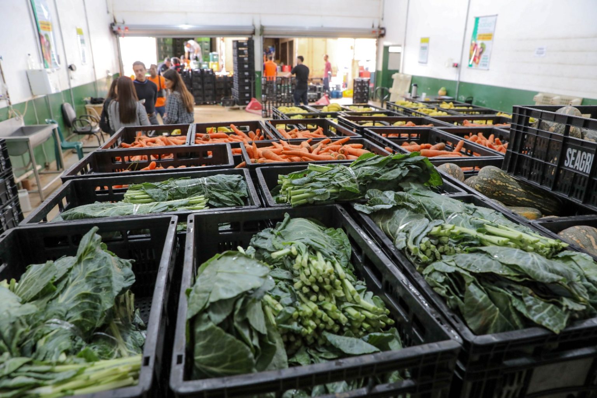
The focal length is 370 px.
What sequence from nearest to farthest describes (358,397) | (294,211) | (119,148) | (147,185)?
(358,397) < (294,211) < (147,185) < (119,148)

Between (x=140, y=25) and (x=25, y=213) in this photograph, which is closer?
(x=25, y=213)

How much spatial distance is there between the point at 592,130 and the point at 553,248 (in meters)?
1.06

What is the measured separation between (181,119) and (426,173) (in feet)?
13.6

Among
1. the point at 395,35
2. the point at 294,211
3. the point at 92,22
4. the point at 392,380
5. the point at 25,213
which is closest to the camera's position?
the point at 392,380

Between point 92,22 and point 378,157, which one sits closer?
point 378,157

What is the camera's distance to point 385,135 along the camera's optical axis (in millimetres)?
4219

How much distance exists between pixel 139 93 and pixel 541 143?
601 cm

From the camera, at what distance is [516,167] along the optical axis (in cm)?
243

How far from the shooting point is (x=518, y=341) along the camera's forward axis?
3.47ft

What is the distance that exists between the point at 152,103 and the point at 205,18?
22.3 ft

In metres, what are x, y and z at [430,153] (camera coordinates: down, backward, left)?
(-0.42, -3.42, -1.21)

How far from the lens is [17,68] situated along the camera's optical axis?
5.75 meters

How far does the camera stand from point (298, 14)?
12352mm

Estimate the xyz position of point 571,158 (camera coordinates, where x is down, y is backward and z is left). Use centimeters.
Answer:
(-22, -202, -148)

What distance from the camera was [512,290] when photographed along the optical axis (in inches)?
47.9

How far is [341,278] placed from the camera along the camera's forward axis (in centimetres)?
142

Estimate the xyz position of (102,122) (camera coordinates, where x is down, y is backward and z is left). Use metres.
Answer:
(-1.08, -5.29, 2.78)

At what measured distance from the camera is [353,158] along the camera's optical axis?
3068mm

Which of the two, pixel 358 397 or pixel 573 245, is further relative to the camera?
pixel 573 245

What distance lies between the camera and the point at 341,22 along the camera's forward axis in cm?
1259

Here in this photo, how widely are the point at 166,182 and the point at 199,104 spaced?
13.1m

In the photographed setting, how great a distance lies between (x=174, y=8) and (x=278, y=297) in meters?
12.6
